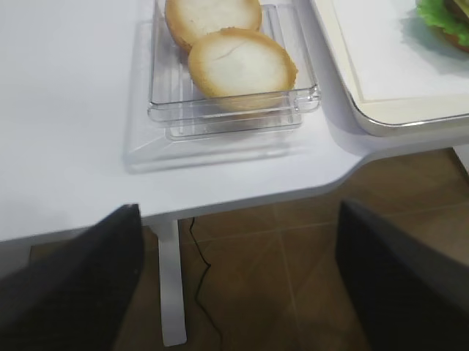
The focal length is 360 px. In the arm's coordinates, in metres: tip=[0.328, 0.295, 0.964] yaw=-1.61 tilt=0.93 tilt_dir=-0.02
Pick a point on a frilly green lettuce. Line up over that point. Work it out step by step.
Frilly green lettuce: pixel (440, 20)
Spot straight below the gripper: (240, 312)
Offset right in the image ≈ 0.197 m
Offset up in the image ≈ 0.257 m
Image right, in the arm's axes = (cos(yaw), sin(yaw)) = (cos(-1.61), sin(-1.61)) = (-0.039, -0.999)
Image up, in the arm's axes = (-sin(yaw), cos(yaw)) = (0.999, -0.039)
Move = offset right × image right + offset up × image up = 0.197 × (-0.039, -0.999) + 0.257 × (0.999, -0.039) = (0.249, -0.207) m
New position = tip + move = (0.328, 0.295) + (0.249, -0.207) = (0.577, 0.088) m
Distance to move = √(0.249² + (-0.207)²) = 0.324 m
Lined up already (within 0.02 m)? 0.324 ≥ 0.02, so no
